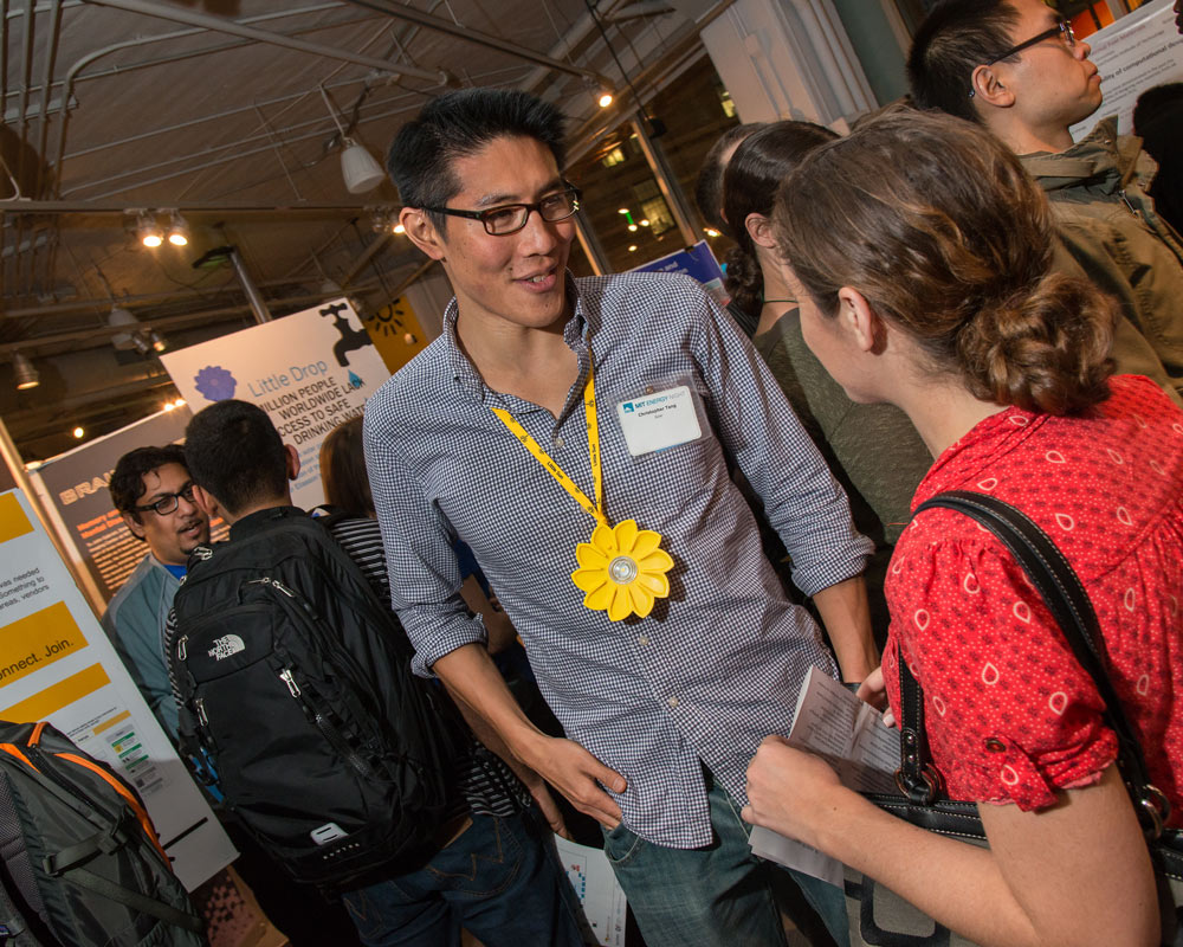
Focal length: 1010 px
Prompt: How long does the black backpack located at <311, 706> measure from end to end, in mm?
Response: 464 millimeters.

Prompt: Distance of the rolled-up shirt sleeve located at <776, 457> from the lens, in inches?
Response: 41.6 inches.

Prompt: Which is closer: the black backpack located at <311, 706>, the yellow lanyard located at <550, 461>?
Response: The yellow lanyard.

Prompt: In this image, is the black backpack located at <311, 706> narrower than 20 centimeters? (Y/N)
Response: N.

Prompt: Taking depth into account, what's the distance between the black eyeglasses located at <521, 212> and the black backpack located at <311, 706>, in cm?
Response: 65.1 centimeters.

